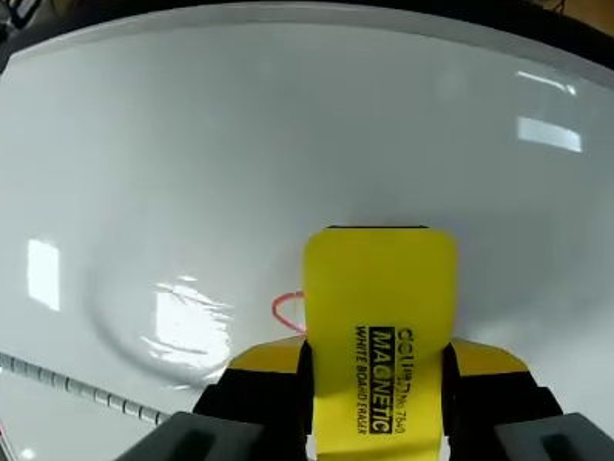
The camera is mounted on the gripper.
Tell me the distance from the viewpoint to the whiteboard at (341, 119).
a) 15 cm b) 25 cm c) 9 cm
a
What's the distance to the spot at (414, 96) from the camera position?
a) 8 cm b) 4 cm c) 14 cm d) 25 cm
c
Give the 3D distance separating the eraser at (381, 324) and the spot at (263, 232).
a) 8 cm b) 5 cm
a
